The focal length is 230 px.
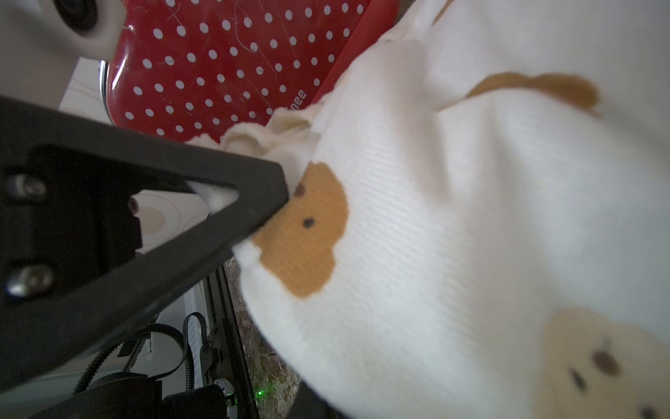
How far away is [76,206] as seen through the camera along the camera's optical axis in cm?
6.9

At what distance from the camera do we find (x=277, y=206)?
78 mm

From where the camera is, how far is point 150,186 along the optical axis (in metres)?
0.089

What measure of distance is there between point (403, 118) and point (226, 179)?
0.183 feet

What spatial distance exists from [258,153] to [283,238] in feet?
0.120

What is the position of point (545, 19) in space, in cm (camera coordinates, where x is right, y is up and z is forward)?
(6.2, 5.1, 6.8)

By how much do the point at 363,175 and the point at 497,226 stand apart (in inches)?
1.21

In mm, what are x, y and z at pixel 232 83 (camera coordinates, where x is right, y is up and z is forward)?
(-90, 105, 211)

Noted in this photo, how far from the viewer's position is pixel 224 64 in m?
0.202

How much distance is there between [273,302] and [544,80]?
0.311ft

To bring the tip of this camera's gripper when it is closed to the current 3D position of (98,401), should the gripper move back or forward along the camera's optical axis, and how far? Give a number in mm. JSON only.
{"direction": "forward", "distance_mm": 90}

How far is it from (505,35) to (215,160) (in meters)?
0.102

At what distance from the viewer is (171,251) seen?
0.066 m

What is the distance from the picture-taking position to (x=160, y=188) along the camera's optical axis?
0.091 m

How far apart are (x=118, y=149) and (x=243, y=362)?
0.938ft

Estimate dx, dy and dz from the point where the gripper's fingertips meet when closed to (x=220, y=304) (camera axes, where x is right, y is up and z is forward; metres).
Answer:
(-0.165, -0.081, 0.250)

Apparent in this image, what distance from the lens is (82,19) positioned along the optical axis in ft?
0.317

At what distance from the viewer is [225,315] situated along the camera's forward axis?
33.0 centimetres

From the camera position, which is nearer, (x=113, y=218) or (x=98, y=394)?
(x=113, y=218)

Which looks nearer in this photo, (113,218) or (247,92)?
(113,218)

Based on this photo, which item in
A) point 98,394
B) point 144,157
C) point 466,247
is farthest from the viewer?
point 98,394

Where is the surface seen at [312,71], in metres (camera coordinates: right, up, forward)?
(-0.019, 0.123, 0.225)

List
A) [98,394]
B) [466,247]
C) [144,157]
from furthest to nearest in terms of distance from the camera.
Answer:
1. [98,394]
2. [144,157]
3. [466,247]

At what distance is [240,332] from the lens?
0.302 meters

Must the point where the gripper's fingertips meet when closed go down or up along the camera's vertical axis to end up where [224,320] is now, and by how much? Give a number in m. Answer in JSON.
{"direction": "down", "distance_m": 0.091}

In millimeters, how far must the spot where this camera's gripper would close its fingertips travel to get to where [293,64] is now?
217

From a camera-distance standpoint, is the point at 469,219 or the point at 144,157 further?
the point at 144,157
